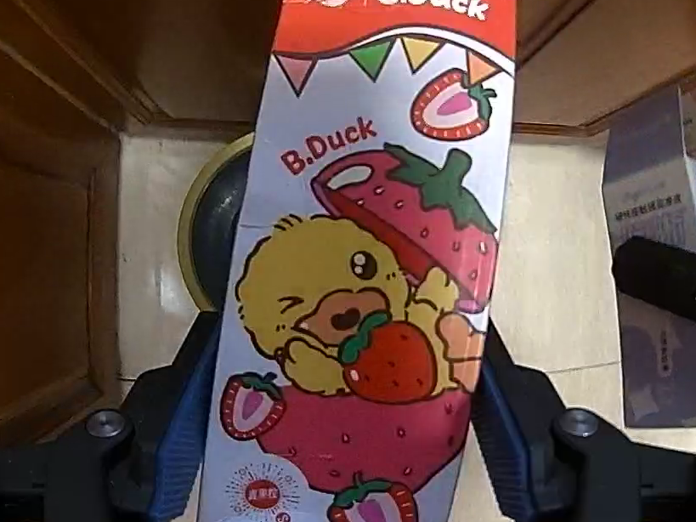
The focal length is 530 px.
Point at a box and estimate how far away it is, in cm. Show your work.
Pixel: (375, 190)
Edge pixels: (236, 242), (492, 283)
Size in the image = √((492 - 236)² + (283 - 242)²) = 259 px
Real size ≈ 5.0 cm
Depth = focal length · real size / size in the image = 530 · 5.0 / 259 = 10.2 cm
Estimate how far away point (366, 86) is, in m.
0.106
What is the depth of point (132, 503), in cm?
6.3
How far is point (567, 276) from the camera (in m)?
0.792
